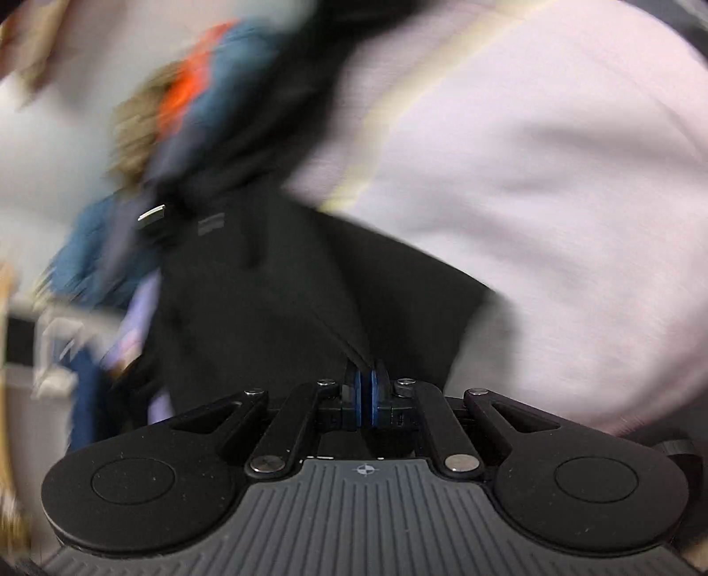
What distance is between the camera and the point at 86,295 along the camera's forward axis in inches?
51.38

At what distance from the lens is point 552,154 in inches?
6.35

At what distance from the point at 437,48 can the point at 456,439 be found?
0.29 meters

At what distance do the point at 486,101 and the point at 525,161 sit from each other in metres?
0.05

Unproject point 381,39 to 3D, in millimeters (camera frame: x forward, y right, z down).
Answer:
(265, 17, -256)

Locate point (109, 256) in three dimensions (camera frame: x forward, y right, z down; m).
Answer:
(1.100, -1.097, -0.146)

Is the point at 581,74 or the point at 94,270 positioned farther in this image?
the point at 94,270

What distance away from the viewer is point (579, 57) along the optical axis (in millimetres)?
143

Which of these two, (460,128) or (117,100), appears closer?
(460,128)

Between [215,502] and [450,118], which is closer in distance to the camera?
[215,502]

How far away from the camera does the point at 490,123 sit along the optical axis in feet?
0.59

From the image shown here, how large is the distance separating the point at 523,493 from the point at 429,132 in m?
0.22

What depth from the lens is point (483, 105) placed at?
186mm

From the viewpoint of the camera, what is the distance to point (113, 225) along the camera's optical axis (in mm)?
1160

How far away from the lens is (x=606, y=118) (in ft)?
0.44

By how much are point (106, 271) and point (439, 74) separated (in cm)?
150.1

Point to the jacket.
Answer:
(275, 301)

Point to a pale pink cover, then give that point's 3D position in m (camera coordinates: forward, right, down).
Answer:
[553, 177], at (0.163, 0.111, -0.066)

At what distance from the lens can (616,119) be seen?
0.13 meters
